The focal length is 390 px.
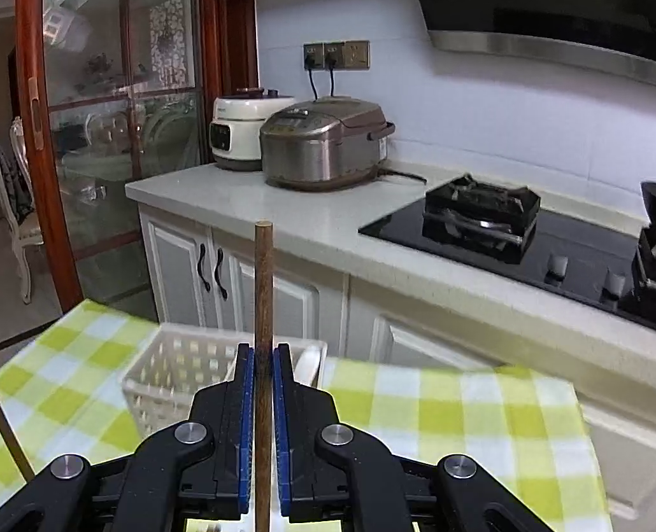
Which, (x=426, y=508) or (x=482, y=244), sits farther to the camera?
(x=482, y=244)

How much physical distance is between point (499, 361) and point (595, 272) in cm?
23.4

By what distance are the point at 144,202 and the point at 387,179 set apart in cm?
67.2

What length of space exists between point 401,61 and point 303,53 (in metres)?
0.37

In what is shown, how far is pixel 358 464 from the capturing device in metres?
0.07

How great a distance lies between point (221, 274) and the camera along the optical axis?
0.91 m

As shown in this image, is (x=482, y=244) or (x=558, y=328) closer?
(x=558, y=328)

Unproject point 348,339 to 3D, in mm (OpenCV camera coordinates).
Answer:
(40, 134, 716)

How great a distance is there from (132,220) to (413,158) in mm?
977

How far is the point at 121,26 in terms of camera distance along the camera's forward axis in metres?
0.99

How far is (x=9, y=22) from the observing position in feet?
9.89

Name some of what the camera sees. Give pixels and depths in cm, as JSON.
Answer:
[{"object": "white slatted basket", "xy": [183, 369], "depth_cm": 32.9}, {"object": "tabletop", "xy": [481, 413], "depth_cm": 42.9}]

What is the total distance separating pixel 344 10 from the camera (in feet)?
3.45

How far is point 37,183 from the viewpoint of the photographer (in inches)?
35.70

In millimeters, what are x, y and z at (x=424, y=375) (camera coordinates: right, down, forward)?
(130, 142, 493)

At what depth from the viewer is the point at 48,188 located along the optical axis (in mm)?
929

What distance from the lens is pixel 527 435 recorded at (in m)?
0.39

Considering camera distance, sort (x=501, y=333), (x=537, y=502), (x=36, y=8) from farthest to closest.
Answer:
(x=36, y=8) > (x=501, y=333) > (x=537, y=502)
